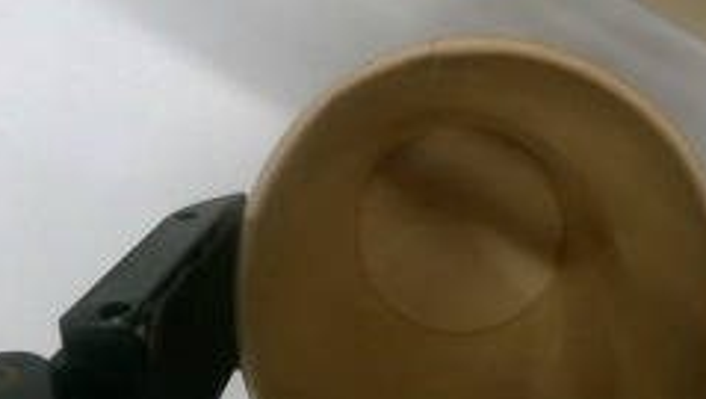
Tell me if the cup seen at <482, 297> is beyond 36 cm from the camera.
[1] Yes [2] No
2
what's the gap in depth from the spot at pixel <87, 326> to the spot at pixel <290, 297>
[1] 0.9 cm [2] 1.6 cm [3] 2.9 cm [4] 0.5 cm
3
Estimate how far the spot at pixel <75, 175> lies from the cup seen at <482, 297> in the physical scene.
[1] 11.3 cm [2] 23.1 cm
1
